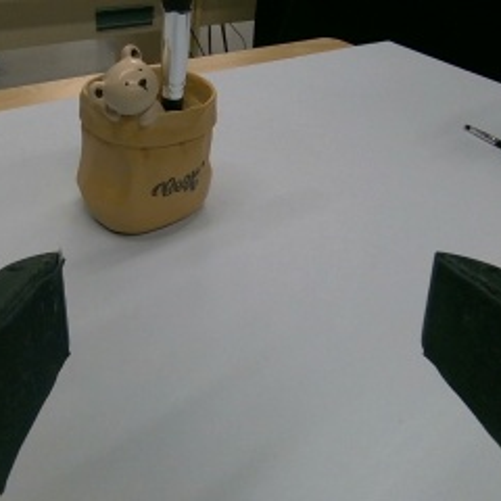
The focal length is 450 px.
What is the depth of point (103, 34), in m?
1.498
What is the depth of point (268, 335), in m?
0.230
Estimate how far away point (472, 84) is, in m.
0.547
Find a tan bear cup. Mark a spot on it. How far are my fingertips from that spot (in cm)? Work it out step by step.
Where the fingertips would meet: at (237, 280), depth ≈ 11.4 cm
Tan bear cup: at (145, 163), depth ≈ 25.0 cm
Forward = object depth - fingertip depth = 25.0 - 11.4 = 13.6 cm
Right of the fingertips ≈ -3.9 cm
Down from the fingertips ≈ -5.5 cm
Total distance = √(forward² + right² + down²) = √(13.6² + (-3.9)² + (-5.5)²) = 15.2 cm
